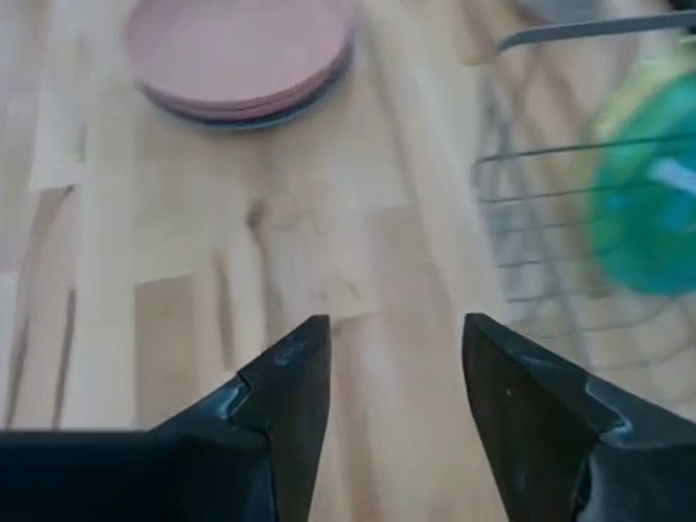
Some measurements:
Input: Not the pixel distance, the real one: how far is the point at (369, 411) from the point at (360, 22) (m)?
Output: about 0.375 meters
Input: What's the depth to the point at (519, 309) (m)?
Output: about 0.341 meters
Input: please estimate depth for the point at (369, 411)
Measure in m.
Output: about 0.315 meters
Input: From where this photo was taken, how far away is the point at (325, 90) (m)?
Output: about 0.422 meters
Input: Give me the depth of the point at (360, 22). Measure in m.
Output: about 0.474 meters
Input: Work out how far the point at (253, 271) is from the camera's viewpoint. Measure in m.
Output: about 0.360 meters
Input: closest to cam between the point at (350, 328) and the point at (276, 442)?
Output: the point at (276, 442)
